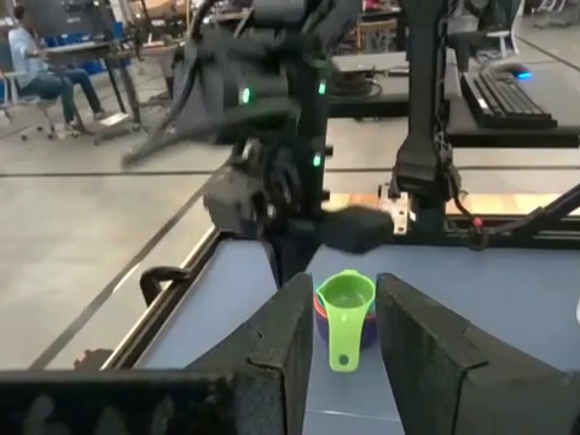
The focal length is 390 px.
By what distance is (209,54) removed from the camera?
0.825 ft

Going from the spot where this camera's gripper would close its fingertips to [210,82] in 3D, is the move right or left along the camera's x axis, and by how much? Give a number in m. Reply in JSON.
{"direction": "left", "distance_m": 0.066}

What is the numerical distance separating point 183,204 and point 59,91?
8.788 feet

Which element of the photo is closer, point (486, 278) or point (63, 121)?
point (486, 278)

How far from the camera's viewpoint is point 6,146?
459.6cm

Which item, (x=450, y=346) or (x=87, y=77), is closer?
(x=450, y=346)

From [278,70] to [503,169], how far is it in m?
2.853

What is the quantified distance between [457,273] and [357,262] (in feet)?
0.490

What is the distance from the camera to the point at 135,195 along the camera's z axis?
3.069 metres

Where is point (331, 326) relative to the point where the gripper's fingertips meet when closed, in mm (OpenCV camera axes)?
(29, 97, 307)

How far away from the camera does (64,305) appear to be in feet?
6.577

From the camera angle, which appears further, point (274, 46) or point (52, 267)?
point (52, 267)

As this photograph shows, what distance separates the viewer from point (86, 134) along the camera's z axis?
14.670ft

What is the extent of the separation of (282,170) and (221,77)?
0.091 m

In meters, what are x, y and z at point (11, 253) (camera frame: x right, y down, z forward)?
(-1.760, 0.226, 2.540)

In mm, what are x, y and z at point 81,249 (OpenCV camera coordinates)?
(-1282, 198, 2464)

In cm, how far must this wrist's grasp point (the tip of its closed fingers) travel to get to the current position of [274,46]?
22.6

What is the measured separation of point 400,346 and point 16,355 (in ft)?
7.015

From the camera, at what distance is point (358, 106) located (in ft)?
3.081

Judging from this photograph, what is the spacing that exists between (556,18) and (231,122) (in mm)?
7075

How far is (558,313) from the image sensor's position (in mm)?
467

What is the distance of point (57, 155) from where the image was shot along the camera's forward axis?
412.6 centimetres

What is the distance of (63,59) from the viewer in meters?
4.029

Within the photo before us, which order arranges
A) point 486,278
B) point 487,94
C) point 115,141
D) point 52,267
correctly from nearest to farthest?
1. point 486,278
2. point 487,94
3. point 52,267
4. point 115,141

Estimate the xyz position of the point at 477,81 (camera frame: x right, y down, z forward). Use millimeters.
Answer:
(552, -399, 1119)

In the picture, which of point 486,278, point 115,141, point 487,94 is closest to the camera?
point 486,278

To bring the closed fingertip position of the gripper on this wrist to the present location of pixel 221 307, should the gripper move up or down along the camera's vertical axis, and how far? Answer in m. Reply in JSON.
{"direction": "down", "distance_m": 0.109}
